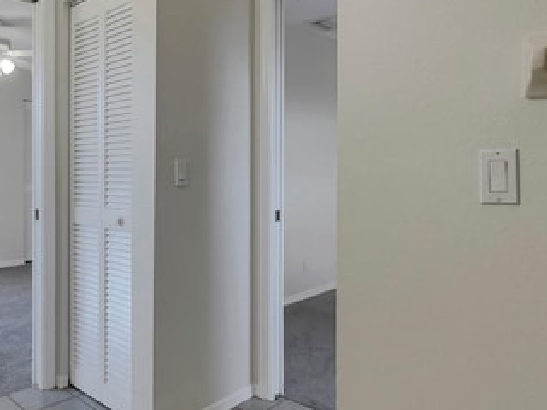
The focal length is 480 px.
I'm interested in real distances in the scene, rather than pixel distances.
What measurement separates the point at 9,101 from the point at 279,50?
461 cm

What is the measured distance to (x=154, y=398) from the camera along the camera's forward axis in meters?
1.96

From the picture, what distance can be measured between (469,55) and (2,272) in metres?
5.58

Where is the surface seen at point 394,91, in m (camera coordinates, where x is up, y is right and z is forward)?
(0.26, 0.27, 1.24)

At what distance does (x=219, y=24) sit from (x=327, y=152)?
274 cm

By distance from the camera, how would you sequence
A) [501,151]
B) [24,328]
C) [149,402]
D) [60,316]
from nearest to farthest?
1. [501,151]
2. [149,402]
3. [60,316]
4. [24,328]

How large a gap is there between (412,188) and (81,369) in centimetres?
201

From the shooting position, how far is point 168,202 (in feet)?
6.72

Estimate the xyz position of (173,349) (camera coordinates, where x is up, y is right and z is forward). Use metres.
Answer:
(-0.65, -0.46, 2.06)

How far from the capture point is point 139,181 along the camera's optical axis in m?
2.03

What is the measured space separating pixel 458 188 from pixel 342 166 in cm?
28

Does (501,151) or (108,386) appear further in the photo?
(108,386)

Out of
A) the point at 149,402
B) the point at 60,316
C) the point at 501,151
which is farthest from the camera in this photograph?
the point at 60,316

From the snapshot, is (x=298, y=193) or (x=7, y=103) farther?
(x=7, y=103)

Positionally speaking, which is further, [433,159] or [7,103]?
[7,103]

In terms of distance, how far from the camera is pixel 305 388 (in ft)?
8.93

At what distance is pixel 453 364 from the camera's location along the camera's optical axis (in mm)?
1141

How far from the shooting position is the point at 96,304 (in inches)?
89.8

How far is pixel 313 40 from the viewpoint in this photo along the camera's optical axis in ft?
15.4

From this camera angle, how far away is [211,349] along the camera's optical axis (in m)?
2.28

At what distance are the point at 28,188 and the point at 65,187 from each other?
4058 mm

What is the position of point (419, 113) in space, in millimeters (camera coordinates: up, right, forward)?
(201, 316, 1204)

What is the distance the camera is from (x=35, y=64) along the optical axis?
2356 millimetres
